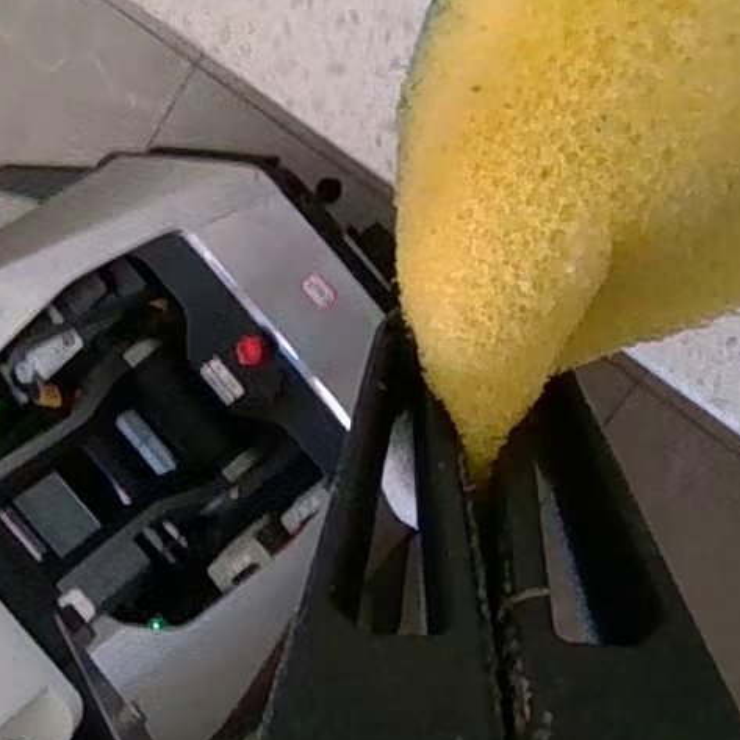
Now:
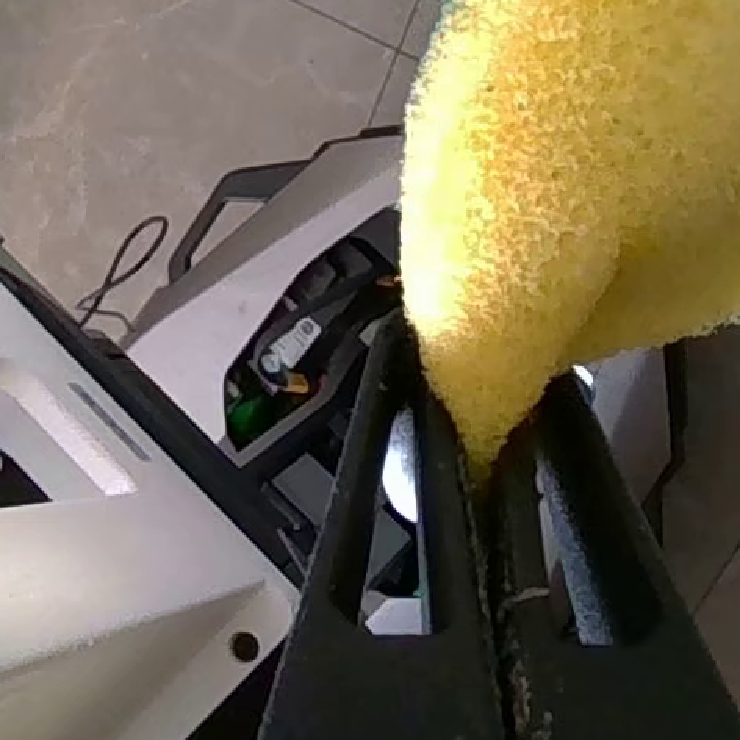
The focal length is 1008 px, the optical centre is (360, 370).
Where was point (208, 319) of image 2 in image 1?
out of view
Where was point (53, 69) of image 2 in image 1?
out of view
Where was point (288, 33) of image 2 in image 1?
[80, 23]
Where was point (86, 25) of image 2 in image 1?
out of view
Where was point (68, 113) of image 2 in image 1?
out of view
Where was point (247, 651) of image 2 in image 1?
out of view
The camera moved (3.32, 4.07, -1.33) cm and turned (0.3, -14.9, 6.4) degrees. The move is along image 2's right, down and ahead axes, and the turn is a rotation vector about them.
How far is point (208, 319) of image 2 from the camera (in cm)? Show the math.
Match in image 1: out of view, so can't triangulate
Depth by eye: about 121.8 cm
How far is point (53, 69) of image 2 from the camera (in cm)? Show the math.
Match in image 1: out of view, so can't triangulate
Depth by eye: about 154.2 cm
